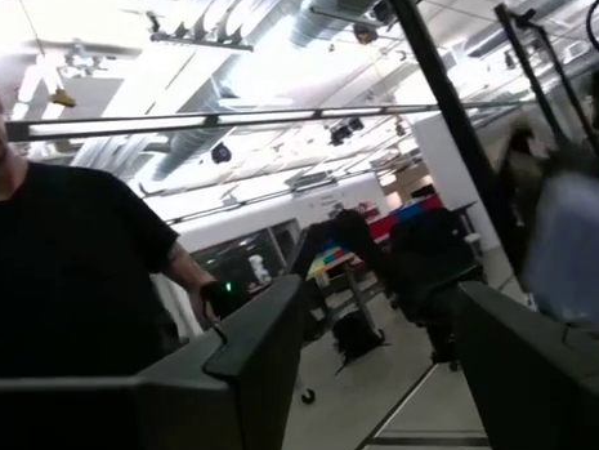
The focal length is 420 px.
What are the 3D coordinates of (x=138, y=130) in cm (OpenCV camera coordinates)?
(-105.4, -62.2, 287.1)

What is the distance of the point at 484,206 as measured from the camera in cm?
75.0

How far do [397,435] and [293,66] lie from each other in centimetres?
293.9

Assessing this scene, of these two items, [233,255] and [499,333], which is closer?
[499,333]

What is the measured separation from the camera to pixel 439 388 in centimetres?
268.8

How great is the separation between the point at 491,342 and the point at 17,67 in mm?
3649

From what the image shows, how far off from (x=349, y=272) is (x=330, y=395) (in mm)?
1385

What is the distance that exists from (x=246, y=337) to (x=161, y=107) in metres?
3.544

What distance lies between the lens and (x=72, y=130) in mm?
2647

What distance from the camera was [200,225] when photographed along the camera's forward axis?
5351mm

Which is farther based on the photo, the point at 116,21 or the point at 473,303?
the point at 116,21

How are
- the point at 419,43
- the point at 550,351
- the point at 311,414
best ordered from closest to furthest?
the point at 550,351 < the point at 419,43 < the point at 311,414

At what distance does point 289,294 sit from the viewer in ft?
0.300

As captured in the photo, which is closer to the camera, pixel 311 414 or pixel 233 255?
pixel 311 414

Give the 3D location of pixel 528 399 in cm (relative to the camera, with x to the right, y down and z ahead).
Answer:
(3.9, 3.0, 6.8)

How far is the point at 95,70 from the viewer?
3.192m

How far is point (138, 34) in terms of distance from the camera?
311.6cm

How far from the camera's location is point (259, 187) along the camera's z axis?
538.9 centimetres

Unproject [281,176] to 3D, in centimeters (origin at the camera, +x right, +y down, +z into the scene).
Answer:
(-21.7, -62.4, 537.7)

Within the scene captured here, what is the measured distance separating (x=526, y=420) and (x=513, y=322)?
1.7 cm

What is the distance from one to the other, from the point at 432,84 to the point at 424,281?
2532 mm

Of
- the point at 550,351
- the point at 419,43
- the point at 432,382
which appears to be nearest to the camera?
the point at 550,351

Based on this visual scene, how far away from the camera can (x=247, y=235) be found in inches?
210.55
